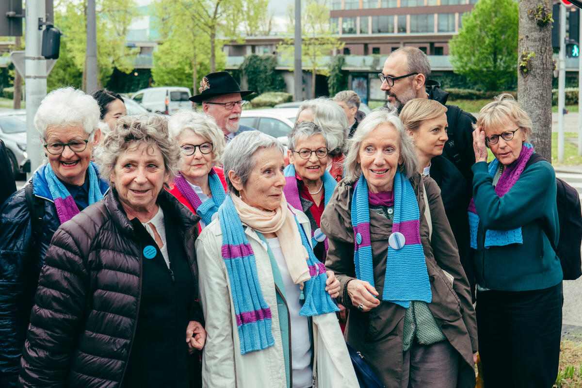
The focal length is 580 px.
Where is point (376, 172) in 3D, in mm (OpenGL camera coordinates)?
(463, 115, -3131)

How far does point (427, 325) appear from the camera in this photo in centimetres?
302

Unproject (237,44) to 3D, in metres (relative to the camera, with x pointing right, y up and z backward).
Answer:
(-5.54, 15.62, -60.03)

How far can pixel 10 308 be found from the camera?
2619 mm

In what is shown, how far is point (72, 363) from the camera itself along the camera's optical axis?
94.4 inches

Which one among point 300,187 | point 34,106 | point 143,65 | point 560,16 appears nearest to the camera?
point 300,187

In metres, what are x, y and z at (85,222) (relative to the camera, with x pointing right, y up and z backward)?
(-0.87, -0.12, -2.42)

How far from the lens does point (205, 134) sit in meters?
3.72

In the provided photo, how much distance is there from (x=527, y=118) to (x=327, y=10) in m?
42.3

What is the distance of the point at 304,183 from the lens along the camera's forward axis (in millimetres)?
3984

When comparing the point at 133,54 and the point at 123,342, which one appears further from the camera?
the point at 133,54

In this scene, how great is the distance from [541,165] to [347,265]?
1.32 m

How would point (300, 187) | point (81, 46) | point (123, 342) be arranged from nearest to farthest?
point (123, 342) < point (300, 187) < point (81, 46)

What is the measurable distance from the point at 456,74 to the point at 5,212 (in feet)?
150

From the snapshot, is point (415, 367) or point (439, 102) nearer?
point (415, 367)

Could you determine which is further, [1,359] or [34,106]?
[34,106]

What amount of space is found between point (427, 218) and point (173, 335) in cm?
148

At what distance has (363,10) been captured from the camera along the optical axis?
195ft

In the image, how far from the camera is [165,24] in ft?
119

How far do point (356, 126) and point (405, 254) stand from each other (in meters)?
4.40

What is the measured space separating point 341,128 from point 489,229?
51.7 inches

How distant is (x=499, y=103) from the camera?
3.66 m

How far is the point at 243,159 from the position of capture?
111 inches
